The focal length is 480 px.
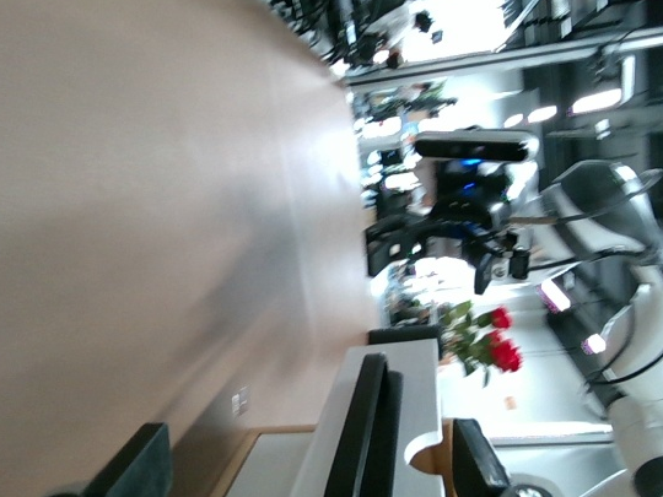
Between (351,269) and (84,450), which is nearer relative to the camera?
(84,450)

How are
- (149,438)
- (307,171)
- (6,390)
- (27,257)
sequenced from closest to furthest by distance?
(149,438) → (6,390) → (27,257) → (307,171)

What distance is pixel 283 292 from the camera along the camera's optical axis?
0.642m

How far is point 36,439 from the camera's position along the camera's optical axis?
0.241m

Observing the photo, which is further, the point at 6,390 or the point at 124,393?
the point at 124,393

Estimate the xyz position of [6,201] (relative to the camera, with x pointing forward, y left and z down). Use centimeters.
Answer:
(24.0, 16.2, -2.3)

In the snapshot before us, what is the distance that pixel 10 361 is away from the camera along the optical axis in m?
0.232

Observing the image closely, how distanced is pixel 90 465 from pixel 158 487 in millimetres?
164

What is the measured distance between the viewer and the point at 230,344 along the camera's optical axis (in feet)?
1.537

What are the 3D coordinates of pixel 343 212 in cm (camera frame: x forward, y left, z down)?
(114.5, -2.9, -8.5)

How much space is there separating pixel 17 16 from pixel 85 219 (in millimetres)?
113

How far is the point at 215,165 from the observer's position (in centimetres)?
47.8

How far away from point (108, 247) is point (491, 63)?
1390mm

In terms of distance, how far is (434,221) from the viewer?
487mm

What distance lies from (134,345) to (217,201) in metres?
0.189

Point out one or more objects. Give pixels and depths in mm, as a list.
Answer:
- handle (359, 466): 236 mm

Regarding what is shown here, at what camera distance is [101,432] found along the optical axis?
0.933 ft

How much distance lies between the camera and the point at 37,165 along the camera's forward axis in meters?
0.261
